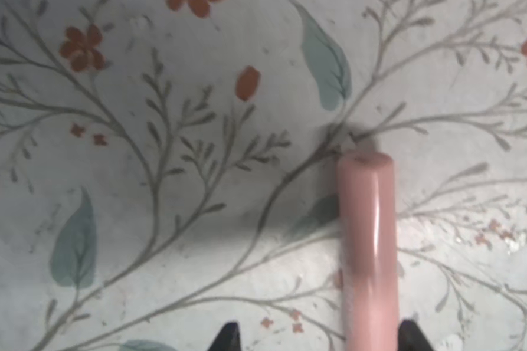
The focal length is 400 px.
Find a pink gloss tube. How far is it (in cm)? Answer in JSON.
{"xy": [365, 172], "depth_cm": 11.2}
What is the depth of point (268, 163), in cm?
12.0
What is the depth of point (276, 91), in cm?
11.6
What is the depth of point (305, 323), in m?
0.132
